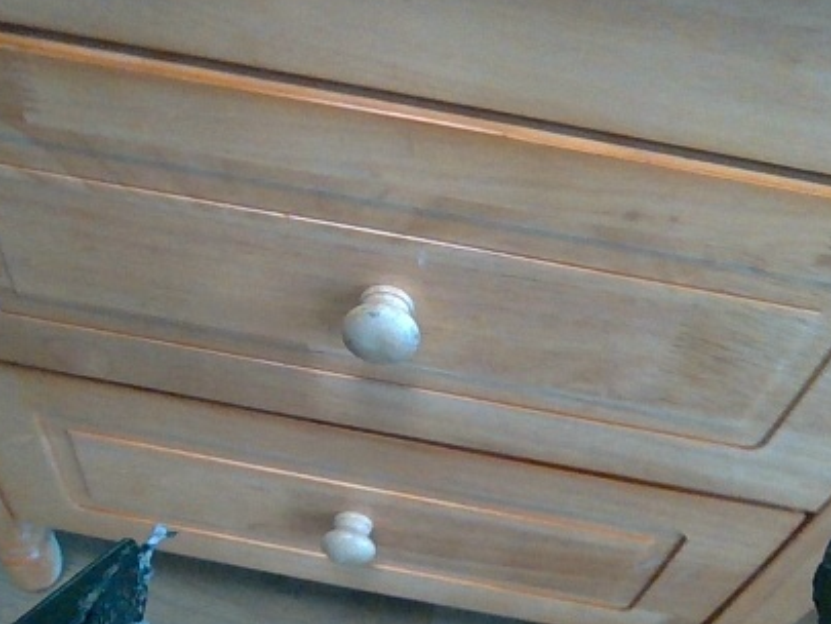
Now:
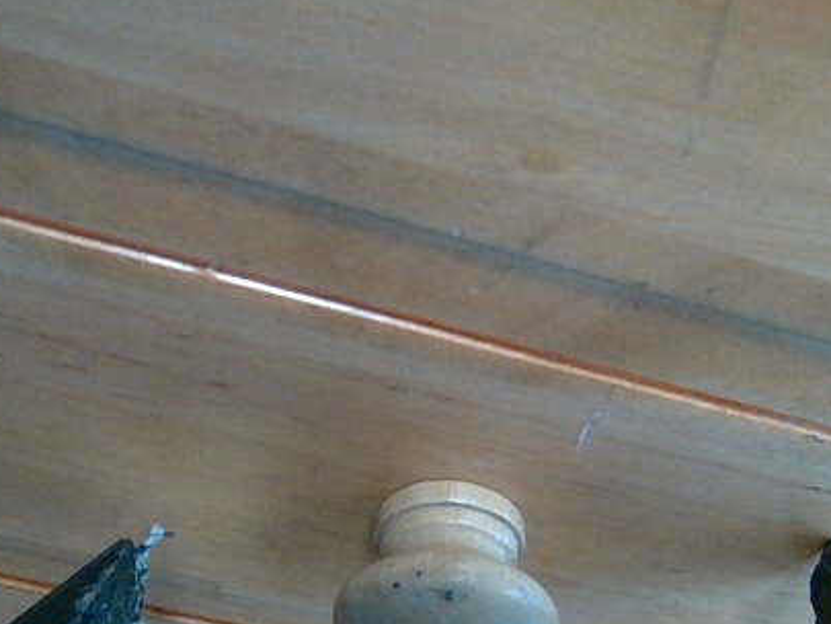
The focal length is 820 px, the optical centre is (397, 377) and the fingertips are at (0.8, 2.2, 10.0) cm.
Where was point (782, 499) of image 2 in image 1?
[499, 282]
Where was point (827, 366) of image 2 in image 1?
[488, 228]
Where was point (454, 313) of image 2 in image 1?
[366, 221]
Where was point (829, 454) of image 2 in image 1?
[505, 261]
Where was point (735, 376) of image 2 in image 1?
[461, 235]
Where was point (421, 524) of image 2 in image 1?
[369, 299]
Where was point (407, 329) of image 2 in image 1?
[353, 229]
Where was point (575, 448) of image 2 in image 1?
[420, 267]
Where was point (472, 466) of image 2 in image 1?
[387, 278]
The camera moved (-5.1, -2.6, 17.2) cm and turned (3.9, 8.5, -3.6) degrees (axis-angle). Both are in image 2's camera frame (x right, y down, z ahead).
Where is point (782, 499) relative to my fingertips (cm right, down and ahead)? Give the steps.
Same point in image 1: (499, 282)
Lens distortion: small
With the camera's turn undone = (499, 282) rotated by (-3.9, -8.5, 3.6) degrees = (381, 341)
Parallax in x = 381 − 782 = -401 px
Pixels from centre = 381 − 397 = -16 px
Depth = (focal length × move right − pixels from centre × move ahead) ÷ parallax = (820 × (-5.1) − (-16) × 17.2) ÷ (-401) = (-4182 − (-275.2)) ÷ (-401) = -3906.8 ÷ (-401) = 9.7 cm
Right of the camera = (x − centre x) × depth ÷ focal length = (782 − 397) × 9.7 ÷ 820 = 4.6 cm
Down from the camera = (y − centre y) × depth ÷ focal length = (499 − 377) × 9.7 ÷ 820 = 1.4 cm
From the fingertips = (right, down, depth) − fingertips = (4.6, 1.4, 9.7) − (0.8, 2.2, 10.0) = (3.8, -0.8, -0.3) cm
Between the fingers? maybe
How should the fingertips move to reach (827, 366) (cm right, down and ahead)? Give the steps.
Same point in image 1: (488, 228)
Lens distortion: small
With the camera's turn undone = (488, 228) rotated by (-3.9, -8.5, 3.6) degrees = (373, 288)
Parallax in x = 373 − 827 = -454 px
Pixels from centre = 373 − 397 = -24 px
Depth = (focal length × move right − pixels from centre × move ahead) ÷ parallax = (820 × (-5.1) − (-24) × 17.2) ÷ (-454) = (-4182 − (-412.8)) ÷ (-454) = -3769.2 ÷ (-454) = 8.3 cm
Right of the camera = (x − centre x) × depth ÷ focal length = (827 − 397) × 8.3 ÷ 820 = 4.4 cm
Down from the camera = (y − centre y) × depth ÷ focal length = (366 − 377) × 8.3 ÷ 820 = -0.1 cm
From the fingertips = (right, down, depth) − fingertips = (4.4, -0.1, 8.3) − (0.8, 2.2, 10.0) = (3.6, -2.3, -1.7) cm
Between the fingers? no
